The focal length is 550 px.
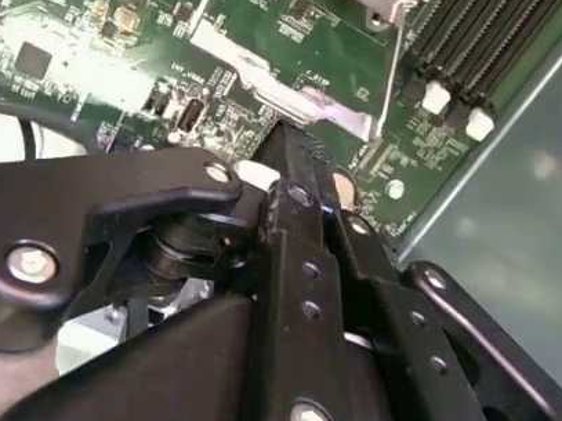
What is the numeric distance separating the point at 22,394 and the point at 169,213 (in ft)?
0.152

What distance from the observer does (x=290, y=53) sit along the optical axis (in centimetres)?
19.9

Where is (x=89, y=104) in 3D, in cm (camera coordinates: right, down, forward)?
(-7.3, -4.0, 20.2)

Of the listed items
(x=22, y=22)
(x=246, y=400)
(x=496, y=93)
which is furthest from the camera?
(x=496, y=93)

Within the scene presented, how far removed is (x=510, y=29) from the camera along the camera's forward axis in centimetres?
20.0

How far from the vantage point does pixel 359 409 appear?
3.26 inches

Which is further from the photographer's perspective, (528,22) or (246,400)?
(528,22)

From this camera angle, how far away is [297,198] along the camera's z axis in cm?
13.3

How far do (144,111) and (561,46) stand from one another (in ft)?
0.515

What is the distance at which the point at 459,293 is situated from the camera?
123 millimetres

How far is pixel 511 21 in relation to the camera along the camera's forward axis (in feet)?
0.651

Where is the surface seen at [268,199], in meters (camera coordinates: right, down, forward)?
(-0.003, -0.003, 0.129)

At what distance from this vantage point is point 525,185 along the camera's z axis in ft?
0.632

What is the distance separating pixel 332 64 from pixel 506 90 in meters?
0.069

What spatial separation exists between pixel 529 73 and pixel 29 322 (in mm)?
202

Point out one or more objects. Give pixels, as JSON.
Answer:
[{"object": "socket lever", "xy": [293, 100]}]

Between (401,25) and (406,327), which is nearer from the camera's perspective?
(406,327)

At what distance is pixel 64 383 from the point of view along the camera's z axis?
0.064 metres
